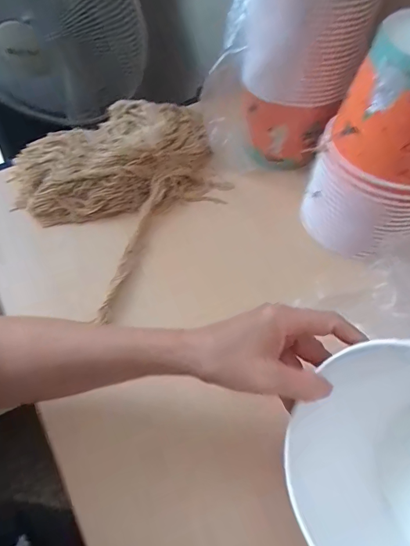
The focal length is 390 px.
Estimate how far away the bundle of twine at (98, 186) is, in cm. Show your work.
Opposite edges: (40, 225), (198, 109)
Real span ≈ 31.8 cm
Apparent span = √((198 − 40)² + (225 − 109)²) = 196 px
Depth = focal length × real span / apparent span = 390 × 31.8 / 196 = 63.3 cm
